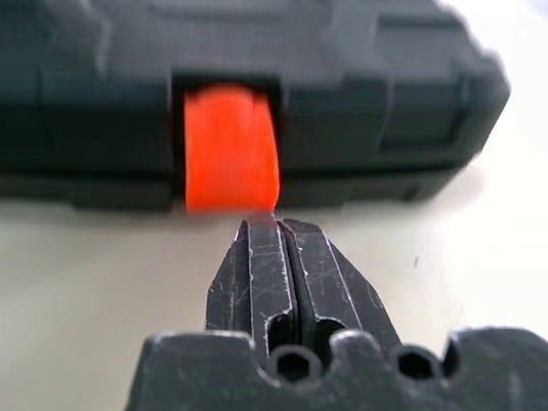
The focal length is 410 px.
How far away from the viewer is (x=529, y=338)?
51 millimetres

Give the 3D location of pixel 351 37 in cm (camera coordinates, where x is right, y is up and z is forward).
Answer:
(3.1, 6.7, 16.6)

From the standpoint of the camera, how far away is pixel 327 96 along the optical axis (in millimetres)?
139

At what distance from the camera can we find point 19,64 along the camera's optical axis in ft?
0.398

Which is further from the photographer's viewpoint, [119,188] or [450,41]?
[450,41]

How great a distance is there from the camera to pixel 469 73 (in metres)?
0.161

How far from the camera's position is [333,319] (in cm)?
6.2

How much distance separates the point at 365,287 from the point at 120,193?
0.107 metres

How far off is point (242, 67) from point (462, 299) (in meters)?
0.122

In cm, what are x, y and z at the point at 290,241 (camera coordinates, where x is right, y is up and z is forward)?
(0.3, -0.7, 7.9)

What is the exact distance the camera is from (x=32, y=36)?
130 millimetres

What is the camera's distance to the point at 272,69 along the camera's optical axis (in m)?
0.138

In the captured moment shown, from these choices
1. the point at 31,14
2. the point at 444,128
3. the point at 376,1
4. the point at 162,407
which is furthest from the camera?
the point at 376,1

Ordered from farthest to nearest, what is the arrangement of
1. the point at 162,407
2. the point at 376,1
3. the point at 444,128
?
1. the point at 376,1
2. the point at 444,128
3. the point at 162,407

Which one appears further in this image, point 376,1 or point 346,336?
point 376,1

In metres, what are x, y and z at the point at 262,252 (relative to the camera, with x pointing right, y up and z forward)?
(-0.002, -0.009, 0.074)

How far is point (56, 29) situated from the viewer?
0.437 feet

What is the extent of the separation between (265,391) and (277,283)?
0.025 metres

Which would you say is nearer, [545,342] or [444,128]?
[545,342]

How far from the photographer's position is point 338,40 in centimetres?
16.2

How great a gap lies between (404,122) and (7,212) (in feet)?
0.514

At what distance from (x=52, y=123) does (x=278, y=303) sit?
0.099 meters

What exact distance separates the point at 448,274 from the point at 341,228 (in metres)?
0.047
